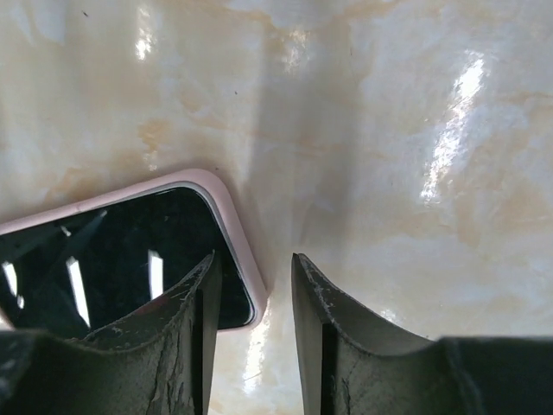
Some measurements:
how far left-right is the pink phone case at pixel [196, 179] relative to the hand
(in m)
left by 0.023
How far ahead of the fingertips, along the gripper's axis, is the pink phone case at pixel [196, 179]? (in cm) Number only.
2.3
